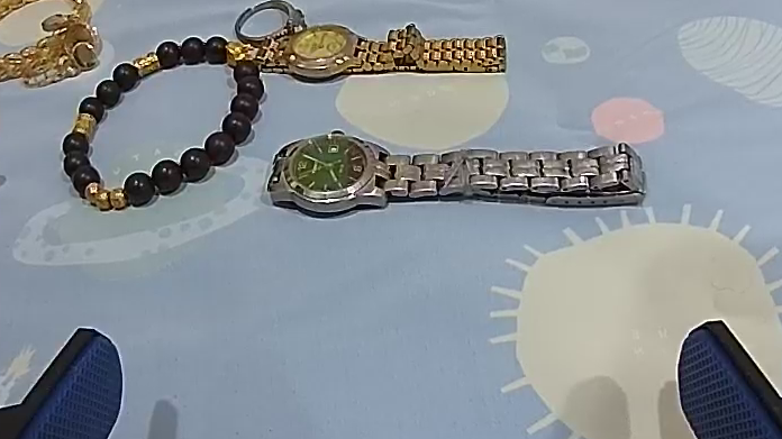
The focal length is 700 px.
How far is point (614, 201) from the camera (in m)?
0.16
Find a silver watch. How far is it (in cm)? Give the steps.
Position in the image: (330, 172)
Opposite edges: (268, 174), (641, 162)
Size in pixels = sqrt((641 - 268)^2 + (174 - 162)^2) = 373 px
Physical size: about 9.3 cm
Depth = focal length * physical size / size in pixels = 700 * 9.3 / 373 = 17.5 cm
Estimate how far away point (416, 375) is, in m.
0.14
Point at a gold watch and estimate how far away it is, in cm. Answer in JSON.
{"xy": [325, 51], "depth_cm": 20.9}
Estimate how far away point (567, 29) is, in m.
0.21
